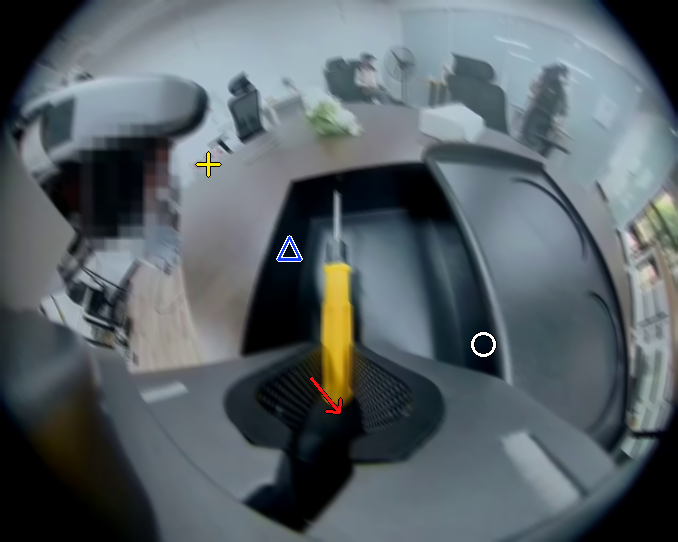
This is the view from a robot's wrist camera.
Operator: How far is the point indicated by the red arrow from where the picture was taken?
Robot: 0.089 meters
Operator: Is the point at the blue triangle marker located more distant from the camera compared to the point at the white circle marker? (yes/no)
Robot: Yes
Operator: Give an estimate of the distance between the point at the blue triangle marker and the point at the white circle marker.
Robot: 0.151 meters
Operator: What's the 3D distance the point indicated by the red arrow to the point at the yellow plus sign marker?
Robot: 2.913 meters
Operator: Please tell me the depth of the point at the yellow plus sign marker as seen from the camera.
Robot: 1.647 meters
